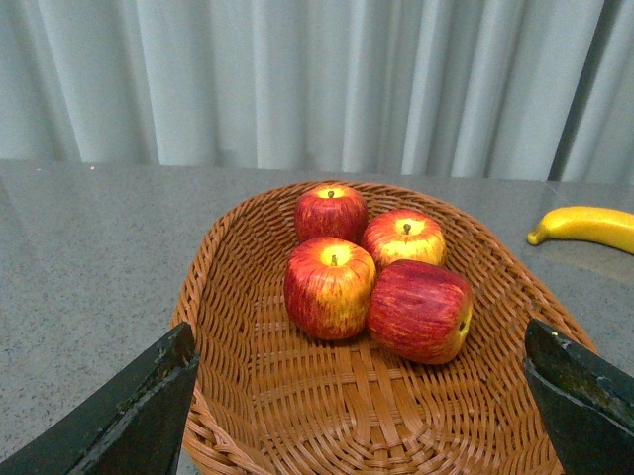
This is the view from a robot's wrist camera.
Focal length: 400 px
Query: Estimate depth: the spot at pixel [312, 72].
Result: That's 61.6cm.
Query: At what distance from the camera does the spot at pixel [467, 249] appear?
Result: It's 34.1cm away.
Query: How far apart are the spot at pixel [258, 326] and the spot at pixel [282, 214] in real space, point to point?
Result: Around 13.5cm.
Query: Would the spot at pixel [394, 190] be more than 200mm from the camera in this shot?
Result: Yes
